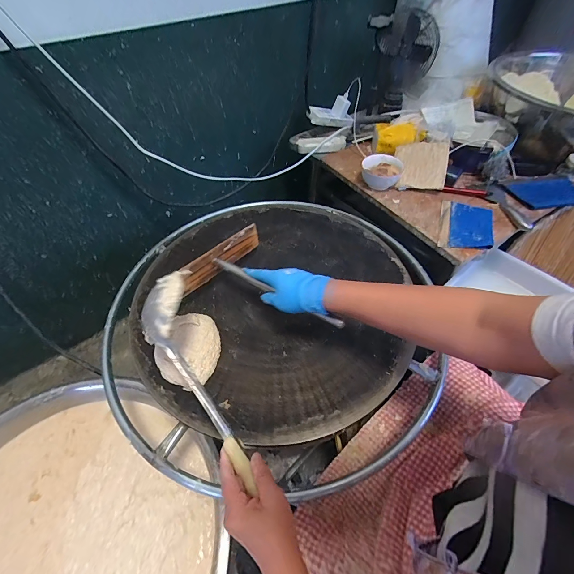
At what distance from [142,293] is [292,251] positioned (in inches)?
13.65

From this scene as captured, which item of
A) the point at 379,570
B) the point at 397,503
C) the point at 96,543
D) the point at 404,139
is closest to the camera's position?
the point at 379,570

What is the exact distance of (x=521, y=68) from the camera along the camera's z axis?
1064 mm

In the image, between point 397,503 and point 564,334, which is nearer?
point 564,334

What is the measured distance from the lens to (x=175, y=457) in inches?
25.26

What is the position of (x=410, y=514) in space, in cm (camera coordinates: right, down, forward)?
(19.2, 35.2, 46.8)

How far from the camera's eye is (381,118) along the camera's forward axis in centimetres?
104.5

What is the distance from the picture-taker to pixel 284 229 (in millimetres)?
769

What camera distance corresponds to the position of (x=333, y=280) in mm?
462

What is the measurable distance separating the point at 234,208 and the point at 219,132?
1.267 feet

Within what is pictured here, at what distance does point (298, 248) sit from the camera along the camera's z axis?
0.731m

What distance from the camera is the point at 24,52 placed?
2.046ft

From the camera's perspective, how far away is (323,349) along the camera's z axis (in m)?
0.554

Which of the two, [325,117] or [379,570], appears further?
[325,117]

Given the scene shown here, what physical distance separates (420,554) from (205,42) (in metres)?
1.149

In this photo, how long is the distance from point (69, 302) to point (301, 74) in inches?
46.25

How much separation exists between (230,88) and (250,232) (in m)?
0.657

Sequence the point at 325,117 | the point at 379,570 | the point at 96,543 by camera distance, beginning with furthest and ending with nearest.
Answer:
the point at 325,117, the point at 96,543, the point at 379,570

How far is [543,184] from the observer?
85.9 centimetres

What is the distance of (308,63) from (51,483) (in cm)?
141.2

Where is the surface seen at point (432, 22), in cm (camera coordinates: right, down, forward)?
(51.6, -93.8, 107.0)

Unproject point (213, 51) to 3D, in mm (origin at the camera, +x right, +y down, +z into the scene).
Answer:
(-215, -692, 886)

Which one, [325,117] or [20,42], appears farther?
[325,117]
